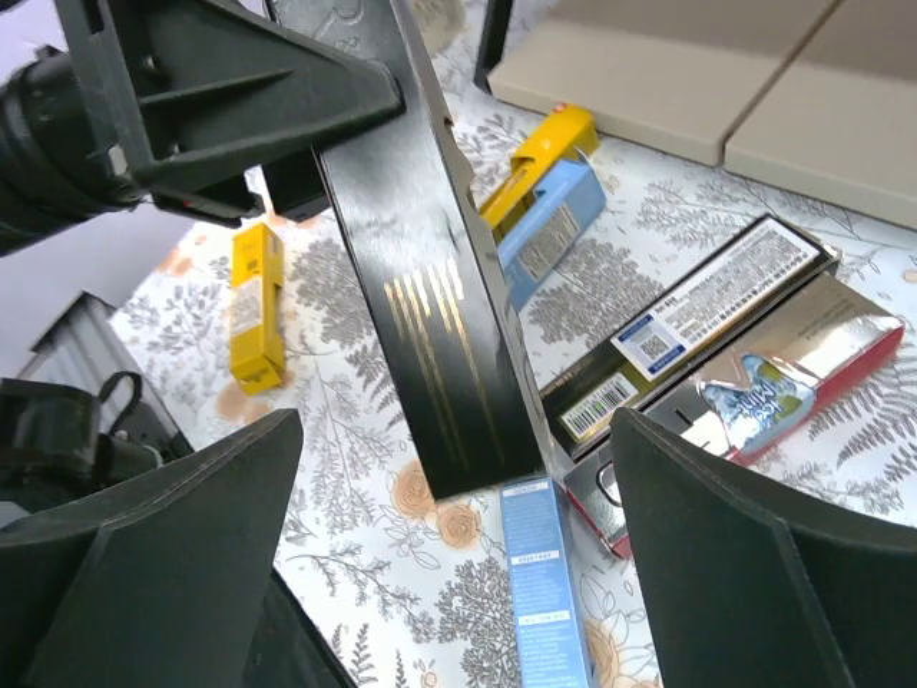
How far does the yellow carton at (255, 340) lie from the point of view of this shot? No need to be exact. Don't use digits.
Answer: Four hundred seventy-six millimetres.
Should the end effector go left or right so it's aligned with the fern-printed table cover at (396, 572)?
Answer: Left.
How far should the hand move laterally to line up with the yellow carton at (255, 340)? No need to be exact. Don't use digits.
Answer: Left one hundred seventy-two millimetres.
